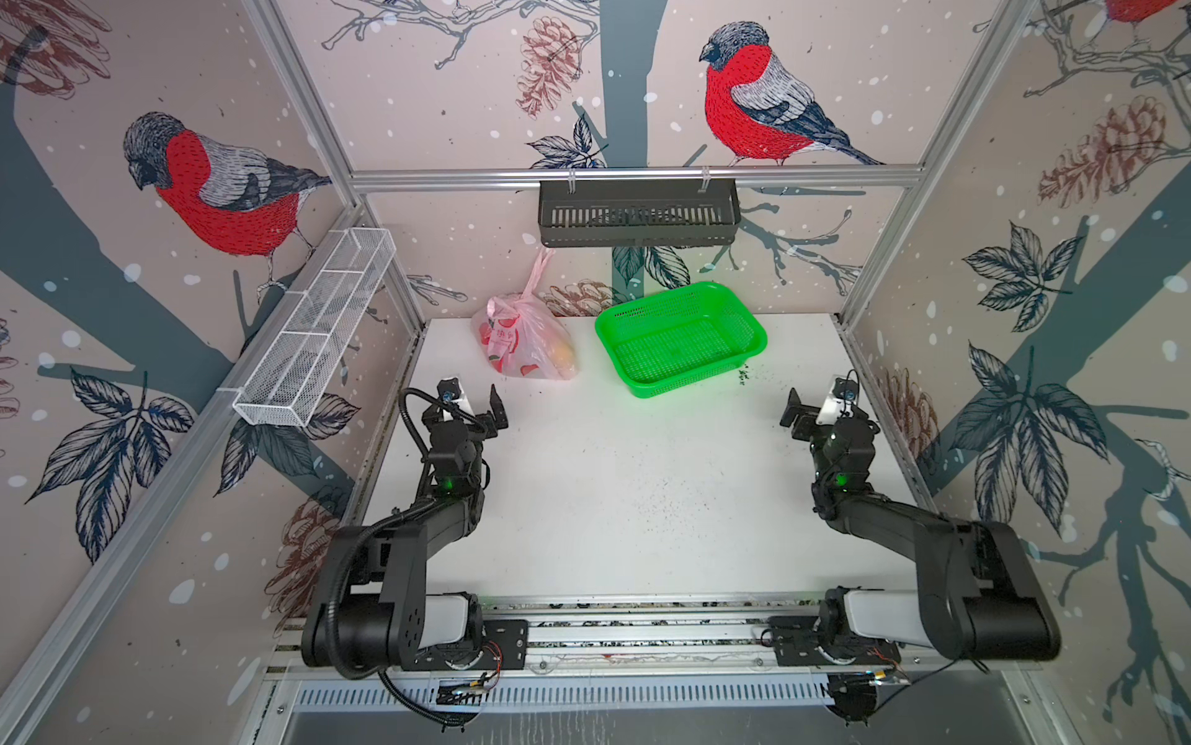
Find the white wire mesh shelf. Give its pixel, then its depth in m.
(356, 257), 0.947 m
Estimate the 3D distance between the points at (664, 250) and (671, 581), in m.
0.757
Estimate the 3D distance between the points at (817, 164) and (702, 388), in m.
0.555
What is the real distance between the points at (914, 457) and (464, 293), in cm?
117.8
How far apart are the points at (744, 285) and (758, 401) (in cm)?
32.6
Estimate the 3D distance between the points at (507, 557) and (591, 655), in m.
0.222
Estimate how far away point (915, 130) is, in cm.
91.3
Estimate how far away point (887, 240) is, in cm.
108.2
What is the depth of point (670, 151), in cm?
96.0
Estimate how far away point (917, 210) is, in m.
1.010
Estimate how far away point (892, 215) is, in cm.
104.8
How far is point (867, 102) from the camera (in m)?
0.882
